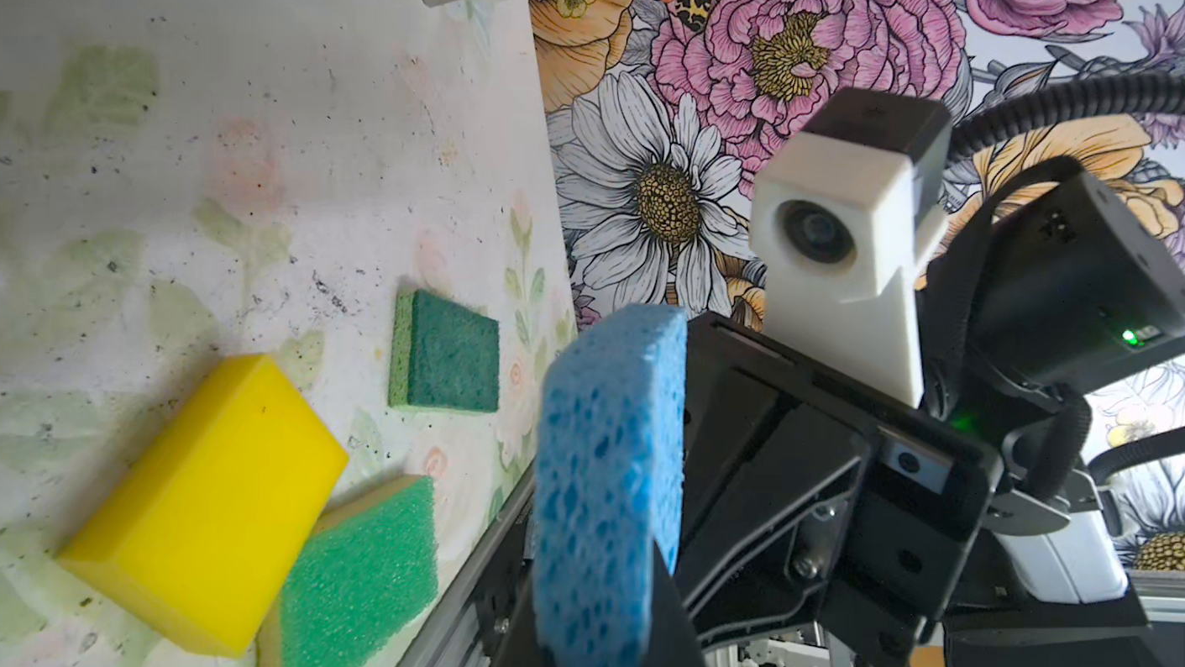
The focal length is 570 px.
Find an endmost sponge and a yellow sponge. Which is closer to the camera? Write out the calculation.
Endmost sponge: pixel (444, 339), depth ≈ 39.2 cm
Yellow sponge: pixel (192, 542), depth ≈ 20.2 cm
Comparison: 20.2 < 39.2
Answer: yellow sponge
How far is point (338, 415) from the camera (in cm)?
31.3
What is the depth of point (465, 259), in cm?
46.7
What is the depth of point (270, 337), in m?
0.275
